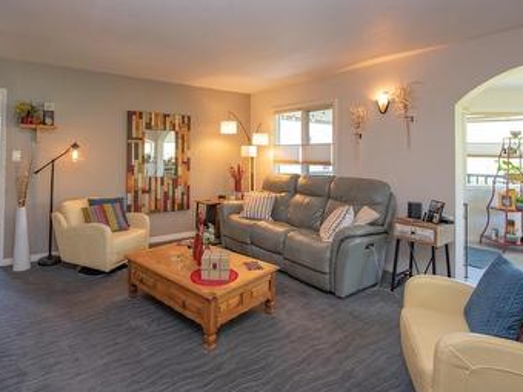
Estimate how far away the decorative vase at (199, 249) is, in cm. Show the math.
Endpoints: (199, 232), (197, 266)
True size ≈ 28.6 cm
Apparent size = sqrt((199 - 197)^2 + (266 - 232)^2) = 34 px
Focal length ≈ 320 px
Distance from the camera = focal length * true size / apparent size = 320 * 28.6 / 34 = 269.2 cm
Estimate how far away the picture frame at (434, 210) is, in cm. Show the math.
Endpoints: (436, 199), (431, 222)
True size ≈ 22.8 cm
Apparent size = sqrt((436 - 431)^2 + (222 - 199)^2) = 24 px
Distance from the camera = focal length * true size / apparent size = 320 * 22.8 / 24 = 304.0 cm
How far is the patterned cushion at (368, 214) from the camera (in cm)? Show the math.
Endpoints: (355, 216), (379, 216)
True size ≈ 25.5 cm
Apparent size = 379 - 355 = 24 px
Distance from the camera = focal length * true size / apparent size = 320 * 25.5 / 24 = 340.0 cm
